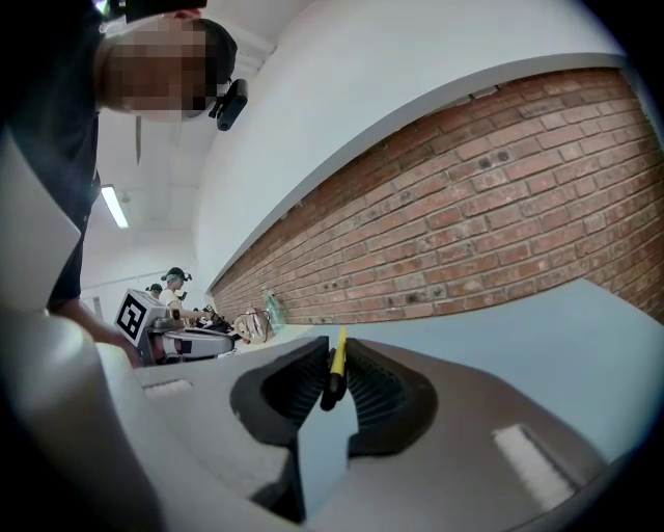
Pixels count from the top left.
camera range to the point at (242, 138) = 87.3 cm
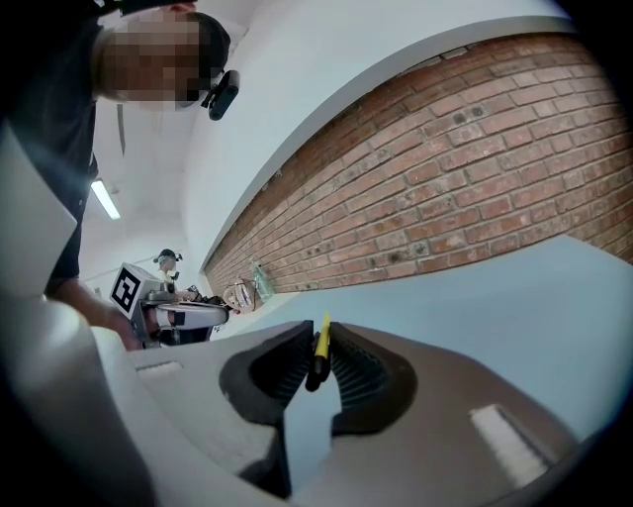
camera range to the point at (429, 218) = 40.3 cm
